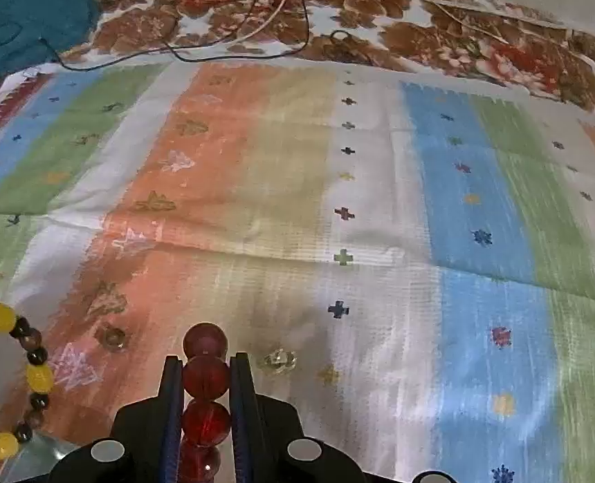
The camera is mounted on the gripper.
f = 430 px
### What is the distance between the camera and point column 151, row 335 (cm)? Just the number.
31.4

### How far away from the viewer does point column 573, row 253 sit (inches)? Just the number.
15.6

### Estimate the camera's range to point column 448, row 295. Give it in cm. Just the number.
34.6

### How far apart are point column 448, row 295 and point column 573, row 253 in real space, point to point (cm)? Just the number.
18.9

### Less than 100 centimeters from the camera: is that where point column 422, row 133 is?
yes

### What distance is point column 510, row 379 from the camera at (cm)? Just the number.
29.7

